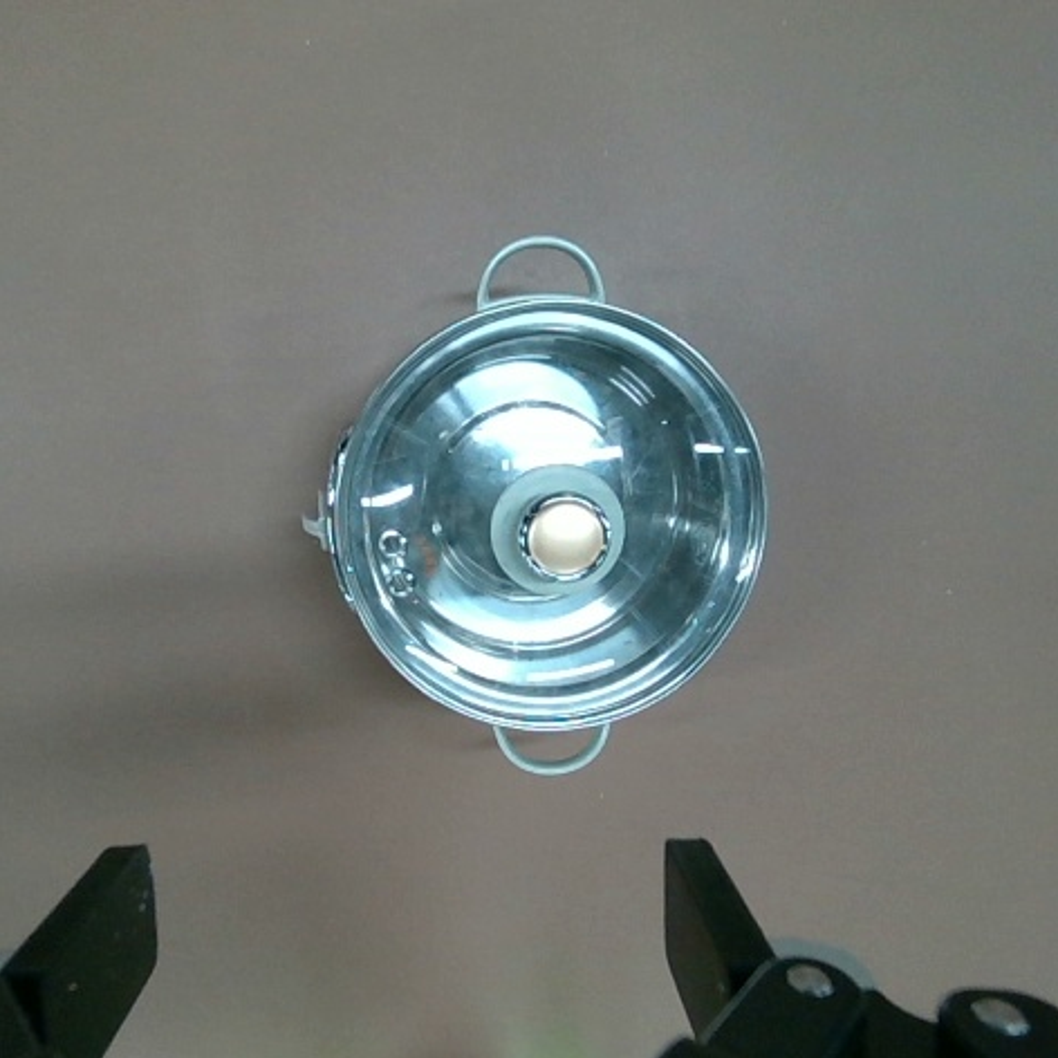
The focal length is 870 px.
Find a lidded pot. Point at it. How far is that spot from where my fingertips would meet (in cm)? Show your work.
Where the fingertips would meet: pixel (410, 857), depth: about 16.4 cm
Lidded pot: pixel (548, 534), depth: about 43.2 cm
Forward = object depth - fingertip depth = 43.2 - 16.4 = 26.8 cm
Right of the fingertips: about 5.1 cm
Down from the fingertips: about -6.3 cm
Straight-line distance = sqrt(forward^2 + right^2 + down^2) = sqrt(26.8^2 + 5.1^2 + (-6.3)^2) = 28.0 cm
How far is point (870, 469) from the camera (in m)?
0.616
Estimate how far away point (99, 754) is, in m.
0.628
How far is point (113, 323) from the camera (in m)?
0.581
